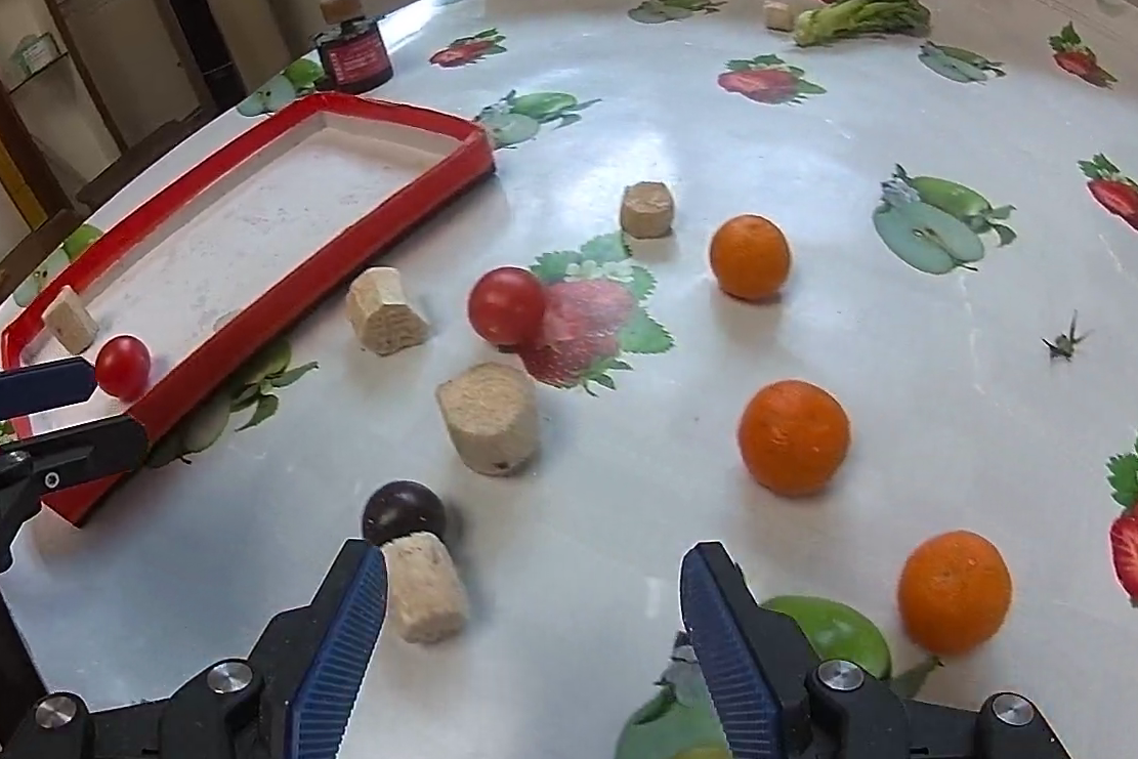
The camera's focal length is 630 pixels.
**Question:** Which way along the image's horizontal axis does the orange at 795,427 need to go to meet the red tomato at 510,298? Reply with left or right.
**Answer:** left

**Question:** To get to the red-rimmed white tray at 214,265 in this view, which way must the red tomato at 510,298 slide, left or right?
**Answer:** left

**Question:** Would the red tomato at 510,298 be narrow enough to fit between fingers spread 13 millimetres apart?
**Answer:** no

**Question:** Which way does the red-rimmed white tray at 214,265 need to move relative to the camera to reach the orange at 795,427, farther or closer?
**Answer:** closer

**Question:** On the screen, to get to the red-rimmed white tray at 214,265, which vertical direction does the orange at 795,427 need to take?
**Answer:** up

